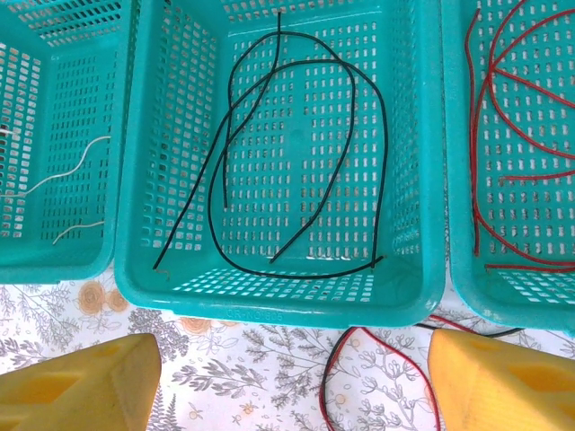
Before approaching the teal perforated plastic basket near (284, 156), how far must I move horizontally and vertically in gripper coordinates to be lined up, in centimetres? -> It's 0.5 cm left and 3.2 cm down.
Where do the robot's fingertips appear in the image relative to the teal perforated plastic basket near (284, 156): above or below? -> In the image, the robot's fingertips are below the teal perforated plastic basket near (284, 156).
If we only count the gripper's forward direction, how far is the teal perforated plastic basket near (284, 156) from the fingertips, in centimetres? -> 30.3 cm along the approach axis.
